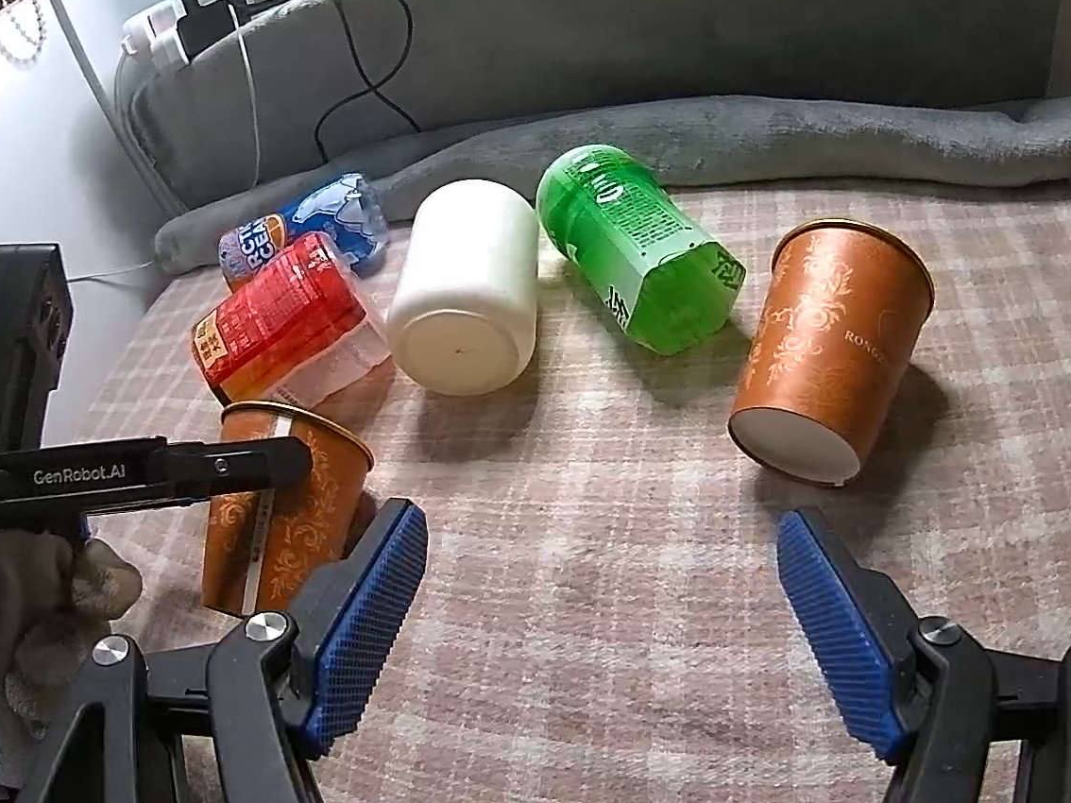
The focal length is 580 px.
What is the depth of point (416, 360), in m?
0.262
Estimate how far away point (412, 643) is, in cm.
20.2
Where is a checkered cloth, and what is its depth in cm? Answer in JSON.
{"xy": [601, 745], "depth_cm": 16.3}
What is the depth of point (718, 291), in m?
0.262
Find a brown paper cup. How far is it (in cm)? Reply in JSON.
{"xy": [853, 298], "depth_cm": 19.3}
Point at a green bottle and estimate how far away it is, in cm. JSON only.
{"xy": [664, 276], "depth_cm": 24.2}
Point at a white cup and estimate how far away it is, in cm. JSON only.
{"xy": [459, 328], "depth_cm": 24.9}
